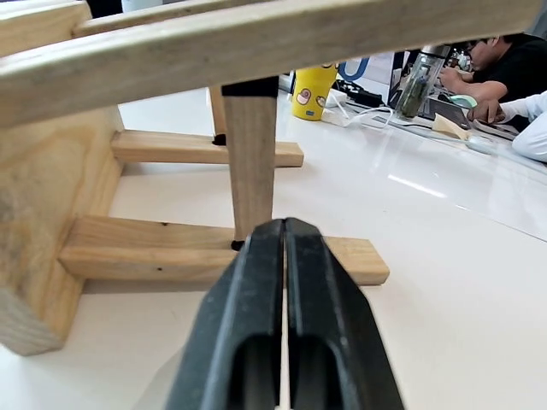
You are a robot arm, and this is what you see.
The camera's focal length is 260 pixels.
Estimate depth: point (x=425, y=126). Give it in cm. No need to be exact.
around 67 centimeters
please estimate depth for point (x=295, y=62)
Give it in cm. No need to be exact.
around 7 centimeters
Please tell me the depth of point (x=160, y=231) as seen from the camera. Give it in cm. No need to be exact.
around 17 centimeters
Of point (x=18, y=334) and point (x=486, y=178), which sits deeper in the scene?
point (x=486, y=178)
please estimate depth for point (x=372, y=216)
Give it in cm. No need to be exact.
around 30 centimeters
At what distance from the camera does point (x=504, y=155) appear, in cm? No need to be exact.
around 60 centimeters
